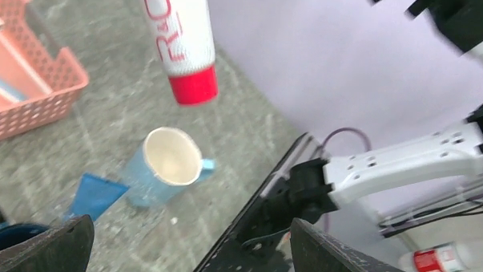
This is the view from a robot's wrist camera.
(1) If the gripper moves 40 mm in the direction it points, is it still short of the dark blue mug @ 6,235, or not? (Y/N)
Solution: Y
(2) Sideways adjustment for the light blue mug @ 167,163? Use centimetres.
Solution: From here, 4.9 cm to the left.
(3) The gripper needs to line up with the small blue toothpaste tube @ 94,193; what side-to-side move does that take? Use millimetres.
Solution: 104 mm to the left, approximately.
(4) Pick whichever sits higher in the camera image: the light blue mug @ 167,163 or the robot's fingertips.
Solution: The light blue mug @ 167,163 is higher in the camera image.
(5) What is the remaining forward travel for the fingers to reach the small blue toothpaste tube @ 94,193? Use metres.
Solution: Close to 0.128 m.
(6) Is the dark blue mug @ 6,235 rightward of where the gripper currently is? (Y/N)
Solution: N
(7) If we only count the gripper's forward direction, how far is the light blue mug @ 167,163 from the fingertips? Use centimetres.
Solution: 25.1 cm or so.
